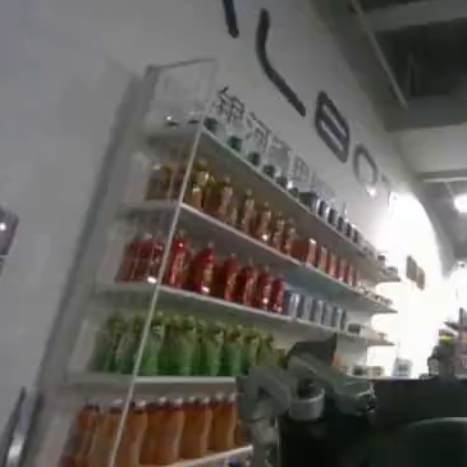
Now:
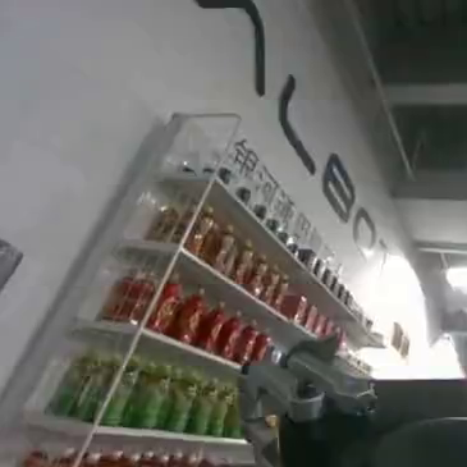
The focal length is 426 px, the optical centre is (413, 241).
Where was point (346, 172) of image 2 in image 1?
[336, 109]
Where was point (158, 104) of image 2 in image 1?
[128, 59]
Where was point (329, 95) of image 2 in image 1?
[307, 28]
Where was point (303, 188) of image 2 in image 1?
[295, 131]
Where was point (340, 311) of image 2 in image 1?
[351, 250]
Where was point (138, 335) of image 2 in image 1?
[157, 293]
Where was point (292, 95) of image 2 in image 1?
[268, 32]
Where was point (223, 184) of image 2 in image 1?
[212, 135]
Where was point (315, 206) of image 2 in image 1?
[310, 148]
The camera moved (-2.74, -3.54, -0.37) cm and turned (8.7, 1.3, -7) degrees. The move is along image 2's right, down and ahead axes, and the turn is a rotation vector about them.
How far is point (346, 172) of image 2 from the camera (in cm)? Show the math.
Match in image 1: (336, 109)
Lens distortion: small
Corrected for the turn = (336, 109) rotated by (-8.7, -1.3, 7) degrees = (341, 168)
Disparity in x = 341 − 346 = -5 px, too small to triangulate
Depth ≈ 371.5 cm
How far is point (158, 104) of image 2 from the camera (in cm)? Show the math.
Match in image 1: (128, 59)
Lens distortion: small
Corrected for the turn = (128, 59) rotated by (-8.7, -1.3, 7) degrees = (150, 97)
Disparity in x = 150 − 158 = -8 px, too small to triangulate
Depth ≈ 181.2 cm
